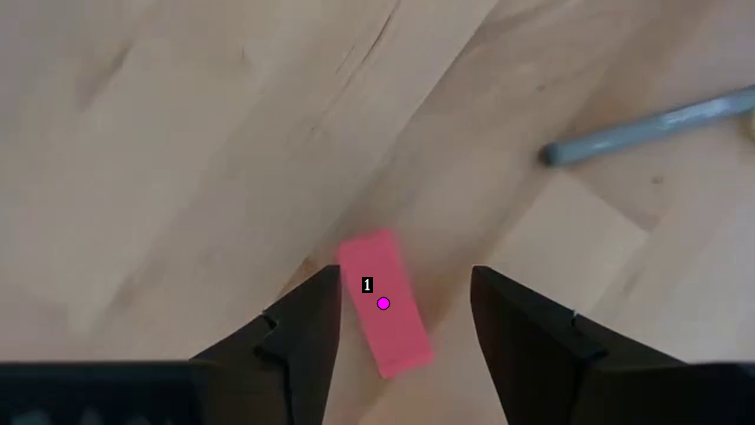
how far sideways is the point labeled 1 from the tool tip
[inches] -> left by 0.3 in
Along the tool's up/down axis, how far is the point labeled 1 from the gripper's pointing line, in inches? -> down by 0.7 in
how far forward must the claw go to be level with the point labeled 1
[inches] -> 0.6 in
